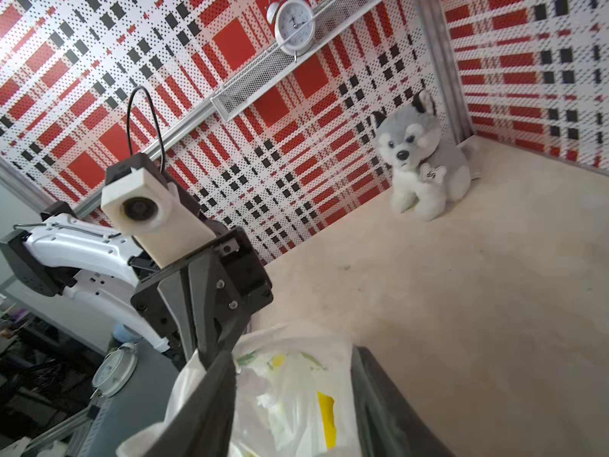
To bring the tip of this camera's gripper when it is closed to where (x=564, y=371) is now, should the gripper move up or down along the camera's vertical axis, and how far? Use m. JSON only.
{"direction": "down", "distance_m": 0.100}

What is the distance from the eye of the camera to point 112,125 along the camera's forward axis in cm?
59.1

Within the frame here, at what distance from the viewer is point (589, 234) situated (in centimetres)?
39.0

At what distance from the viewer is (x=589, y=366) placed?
0.297m

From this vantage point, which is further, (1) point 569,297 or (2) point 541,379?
(1) point 569,297

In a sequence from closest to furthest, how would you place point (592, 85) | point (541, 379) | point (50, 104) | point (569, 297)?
point (541, 379), point (569, 297), point (592, 85), point (50, 104)

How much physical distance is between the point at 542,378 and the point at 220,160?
2.300 feet

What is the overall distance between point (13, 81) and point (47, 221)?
1.421ft

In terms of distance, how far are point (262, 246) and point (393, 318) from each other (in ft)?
1.563

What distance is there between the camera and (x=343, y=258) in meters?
0.631

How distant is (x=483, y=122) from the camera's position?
2.191ft

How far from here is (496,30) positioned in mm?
494

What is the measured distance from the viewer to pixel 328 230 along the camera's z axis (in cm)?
74.6

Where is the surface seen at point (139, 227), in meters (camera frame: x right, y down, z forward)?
(-0.112, -0.001, 0.167)

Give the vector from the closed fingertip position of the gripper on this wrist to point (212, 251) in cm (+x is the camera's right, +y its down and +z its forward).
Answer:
(-7.0, -3.3, 10.6)

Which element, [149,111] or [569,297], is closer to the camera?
[569,297]

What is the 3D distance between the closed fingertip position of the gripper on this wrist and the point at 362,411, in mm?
26

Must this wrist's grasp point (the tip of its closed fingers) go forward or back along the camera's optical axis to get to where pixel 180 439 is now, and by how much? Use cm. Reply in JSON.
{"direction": "back", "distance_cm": 3.8}

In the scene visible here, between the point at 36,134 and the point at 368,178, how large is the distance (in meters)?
0.860

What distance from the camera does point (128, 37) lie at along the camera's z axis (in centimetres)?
52.3

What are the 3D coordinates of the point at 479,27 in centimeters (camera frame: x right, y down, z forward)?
(34.3, -37.0, 52.0)

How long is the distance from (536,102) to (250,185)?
643 mm

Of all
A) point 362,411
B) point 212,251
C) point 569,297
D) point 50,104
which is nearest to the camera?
point 362,411

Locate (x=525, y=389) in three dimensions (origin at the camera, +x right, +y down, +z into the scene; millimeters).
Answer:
(251, 172, 310)

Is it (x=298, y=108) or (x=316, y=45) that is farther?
(x=298, y=108)

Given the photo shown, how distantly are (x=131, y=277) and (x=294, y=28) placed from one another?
0.492 m

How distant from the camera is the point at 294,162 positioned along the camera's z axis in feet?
2.328
